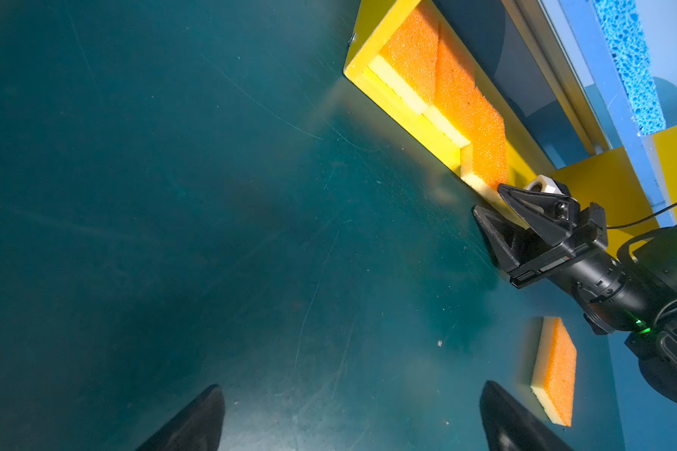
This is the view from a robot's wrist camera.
(1) Check whether the blue sponge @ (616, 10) lies right of the TCP. Yes or no?
Solution: Yes
(2) Advance the TCP 7 cm along its approach direction: would it remain short of the blue sponge? Yes or no?
Solution: Yes
(3) vertical distance from gripper axis to the blue sponge (gripper frame)? (in centimeters)
Solution: up: 13.6
